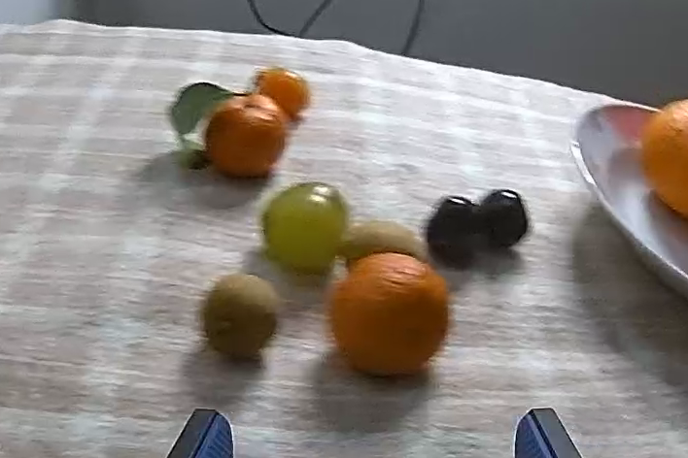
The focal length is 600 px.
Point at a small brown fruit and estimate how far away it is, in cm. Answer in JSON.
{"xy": [242, 302], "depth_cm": 17.7}
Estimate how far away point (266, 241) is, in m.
0.218
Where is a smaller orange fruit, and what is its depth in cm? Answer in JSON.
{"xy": [388, 310], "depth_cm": 17.8}
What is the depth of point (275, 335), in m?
0.186
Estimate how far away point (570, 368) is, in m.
0.210
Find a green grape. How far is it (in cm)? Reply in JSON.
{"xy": [301, 219], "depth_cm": 21.3}
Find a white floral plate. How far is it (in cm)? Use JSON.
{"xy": [609, 162], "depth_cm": 29.6}
